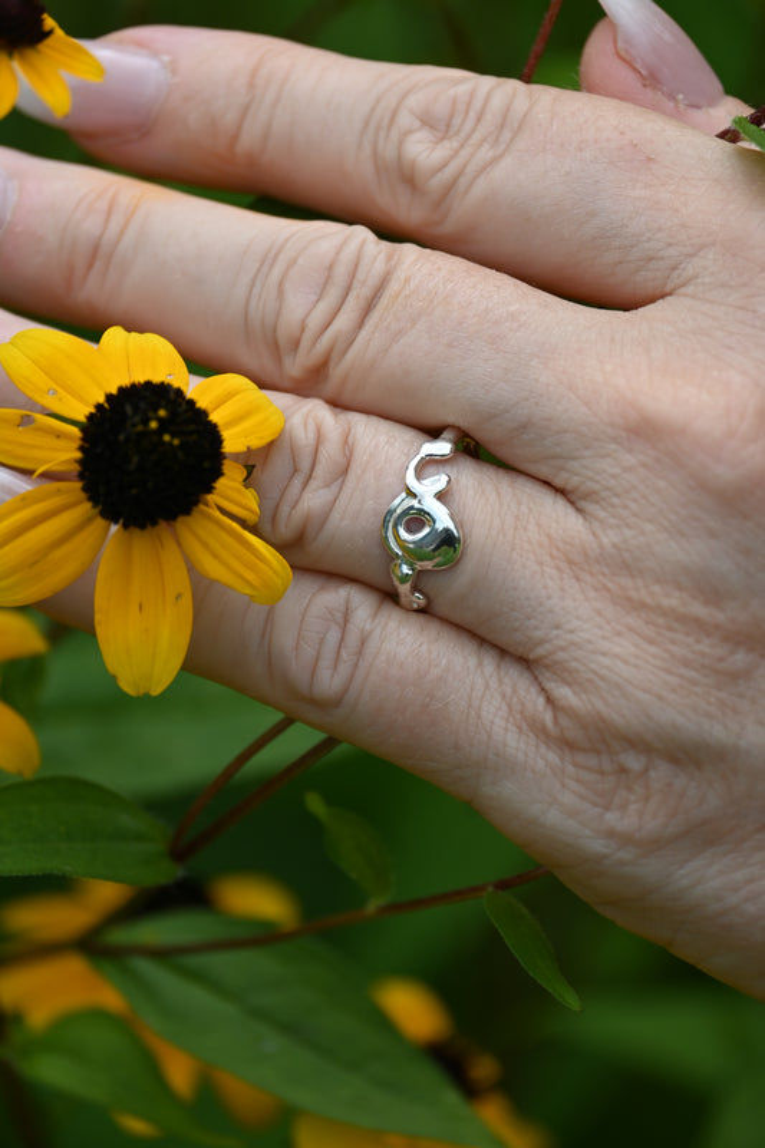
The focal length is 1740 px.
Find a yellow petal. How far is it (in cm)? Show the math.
Location: (142, 609)
Endpoints: (141, 530), (144, 692)
Size in pixels = √((144 − 141)² + (692 − 530)²) = 162 px
Real size ≈ 1.8 cm
Depth = focal length × real size ÷ size in pixels = 1740 × 1.8 ÷ 162 = 19.3 cm
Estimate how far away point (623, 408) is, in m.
0.204
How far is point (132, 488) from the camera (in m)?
0.191
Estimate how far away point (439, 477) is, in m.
0.207
